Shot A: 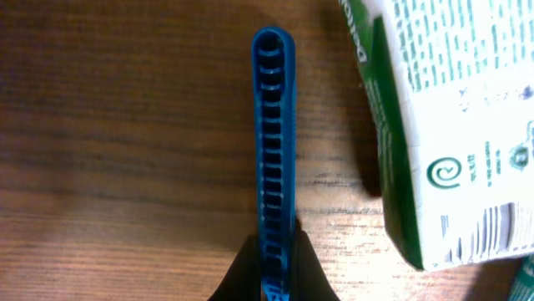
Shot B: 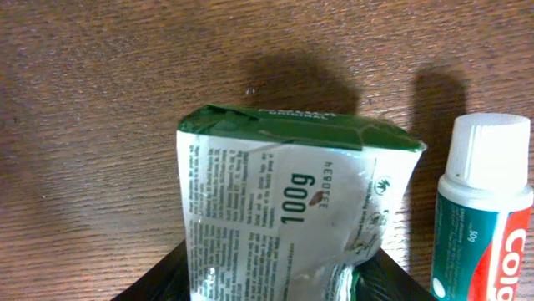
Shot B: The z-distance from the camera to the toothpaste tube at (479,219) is 73 mm.
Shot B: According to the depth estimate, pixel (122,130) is 92 mm from the camera.
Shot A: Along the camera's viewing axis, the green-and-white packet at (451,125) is 53 mm out.
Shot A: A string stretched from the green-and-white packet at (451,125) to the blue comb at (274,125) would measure 45 mm.
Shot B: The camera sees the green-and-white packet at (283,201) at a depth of 59 mm.
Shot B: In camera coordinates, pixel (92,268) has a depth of 106 mm.
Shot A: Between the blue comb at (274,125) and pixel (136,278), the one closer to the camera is the blue comb at (274,125).
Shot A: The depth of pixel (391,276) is 102 mm.
